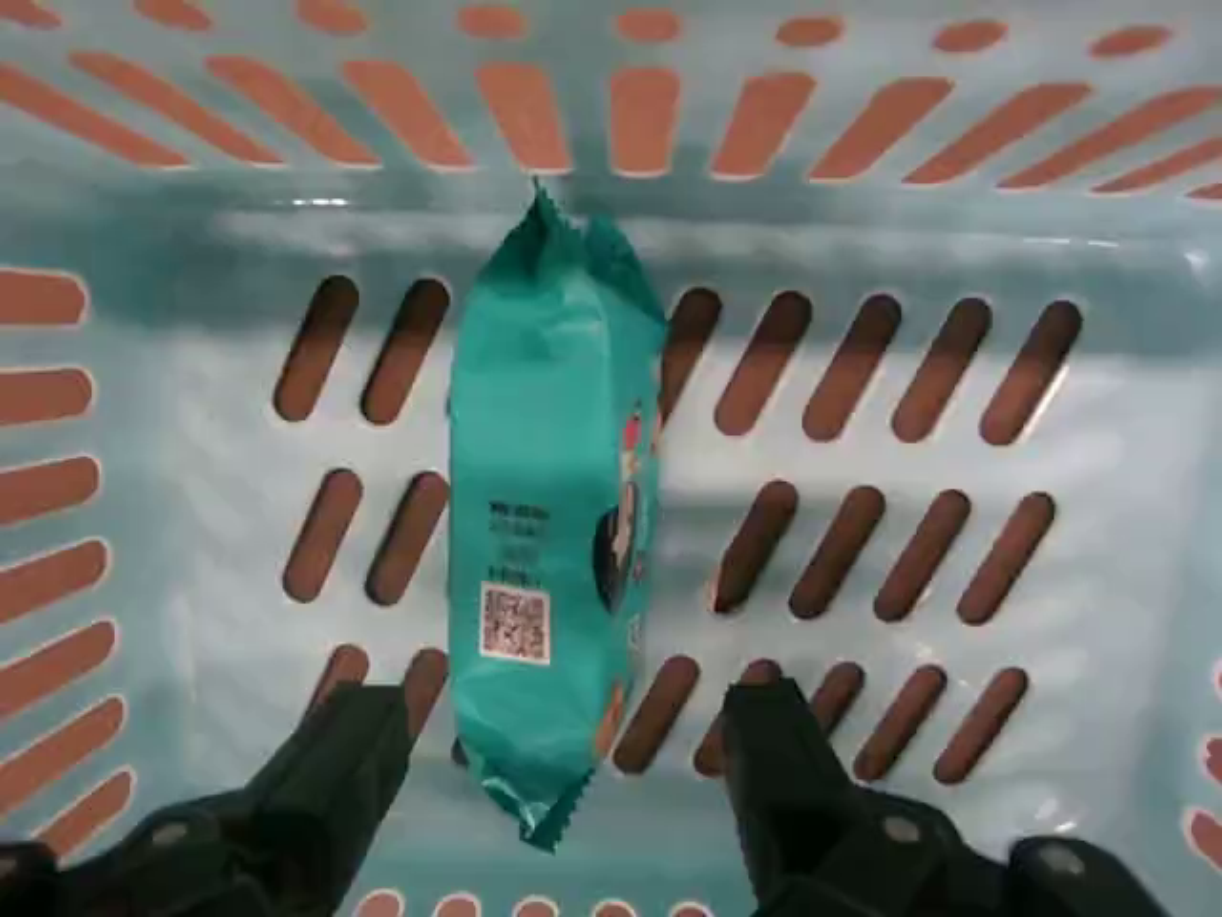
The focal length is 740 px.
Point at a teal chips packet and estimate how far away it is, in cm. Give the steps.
Pixel: (554, 518)
Edges: (529, 844), (566, 214)
Span in the image = √((566 − 529)² + (844 − 214)²) = 631 px
Real span ≈ 12.2 cm
Distance from the camera = focal length × real span / span in the image = 740 × 12.2 / 631 = 14.3 cm
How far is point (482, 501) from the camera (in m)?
0.142
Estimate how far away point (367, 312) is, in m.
0.178
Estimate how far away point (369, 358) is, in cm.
18.0
